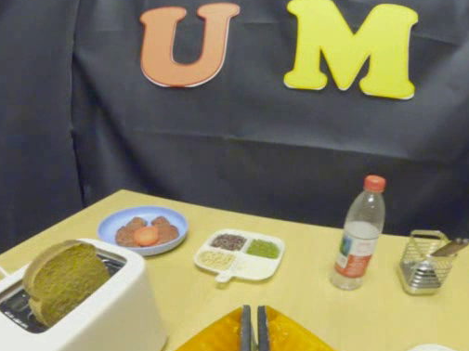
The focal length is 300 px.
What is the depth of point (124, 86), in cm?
81.9
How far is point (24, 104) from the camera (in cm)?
66.4
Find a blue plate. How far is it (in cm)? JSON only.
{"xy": [143, 229], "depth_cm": 59.7}
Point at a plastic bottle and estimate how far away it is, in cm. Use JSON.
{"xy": [359, 235], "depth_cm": 45.7}
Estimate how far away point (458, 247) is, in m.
0.386
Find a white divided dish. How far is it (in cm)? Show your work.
Pixel: (241, 254)
Opposite edges: (197, 256), (282, 256)
Size in pixels = 282 - 197 = 85 px
Physical size ≈ 16.6 cm
Distance from the camera = focal length × physical size / size in pixels = 300 × 16.6 / 85 = 58.6 cm
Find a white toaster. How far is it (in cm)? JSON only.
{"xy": [83, 334], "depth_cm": 16.9}
